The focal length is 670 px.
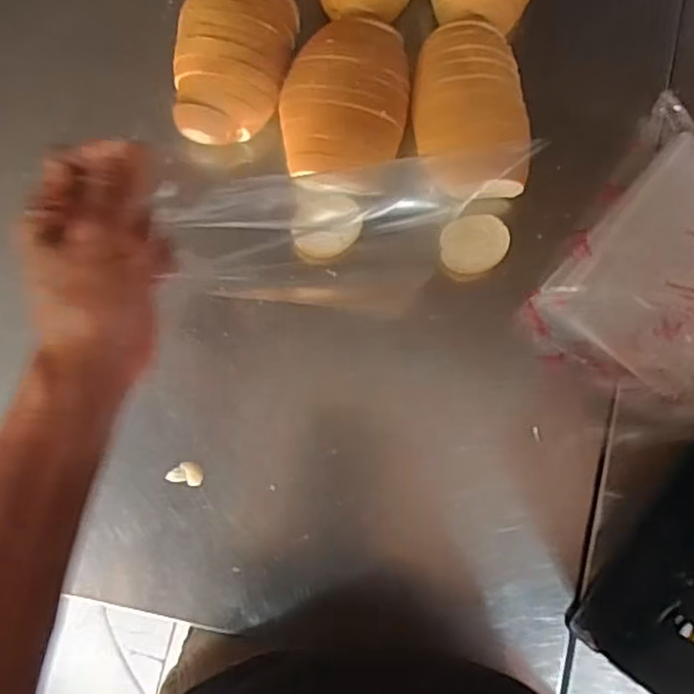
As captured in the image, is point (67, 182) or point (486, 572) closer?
point (67, 182)

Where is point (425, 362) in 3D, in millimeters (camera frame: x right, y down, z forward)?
(64, 13, 548)

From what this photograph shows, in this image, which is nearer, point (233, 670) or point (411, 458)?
point (233, 670)

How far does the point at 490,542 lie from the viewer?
20.78 inches

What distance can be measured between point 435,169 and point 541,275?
0.120 metres

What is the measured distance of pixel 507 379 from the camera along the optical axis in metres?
0.534

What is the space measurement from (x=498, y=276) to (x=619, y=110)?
0.623ft

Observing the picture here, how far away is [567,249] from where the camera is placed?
0.540 metres

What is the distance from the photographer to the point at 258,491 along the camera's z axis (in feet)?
1.717

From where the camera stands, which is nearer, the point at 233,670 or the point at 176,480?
the point at 233,670

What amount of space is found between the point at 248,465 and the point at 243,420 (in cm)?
3.5

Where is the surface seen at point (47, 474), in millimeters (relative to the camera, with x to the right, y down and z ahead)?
(-138, 59, 308)

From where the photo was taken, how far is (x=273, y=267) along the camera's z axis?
21.35 inches

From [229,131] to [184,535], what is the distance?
320mm

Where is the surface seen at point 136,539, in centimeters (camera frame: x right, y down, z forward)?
(-16.2, 14.9, 51.7)

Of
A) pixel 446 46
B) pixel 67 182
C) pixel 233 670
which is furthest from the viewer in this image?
pixel 446 46

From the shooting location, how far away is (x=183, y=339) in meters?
0.527

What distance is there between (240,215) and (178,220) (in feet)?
0.159

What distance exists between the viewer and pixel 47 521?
31.0 centimetres

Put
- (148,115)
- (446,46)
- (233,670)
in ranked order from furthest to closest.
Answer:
(148,115) → (446,46) → (233,670)

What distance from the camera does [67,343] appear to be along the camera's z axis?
31.4 centimetres

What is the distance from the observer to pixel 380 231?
548mm

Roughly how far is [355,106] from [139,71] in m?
0.204
